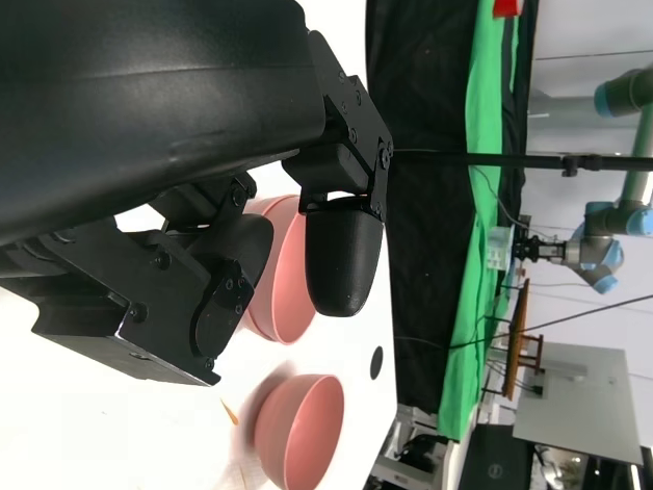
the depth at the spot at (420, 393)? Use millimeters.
1112 mm
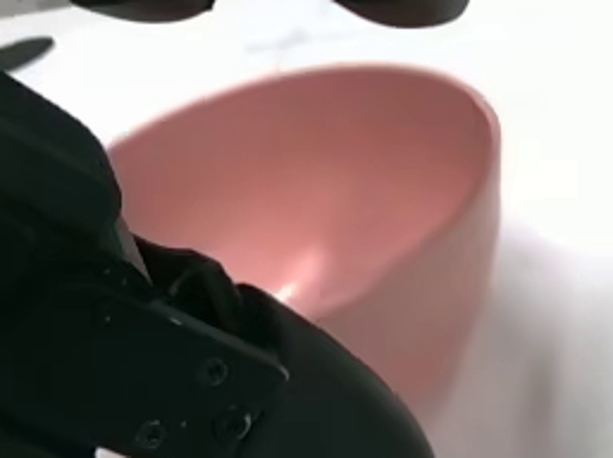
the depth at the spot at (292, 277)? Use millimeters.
286 mm
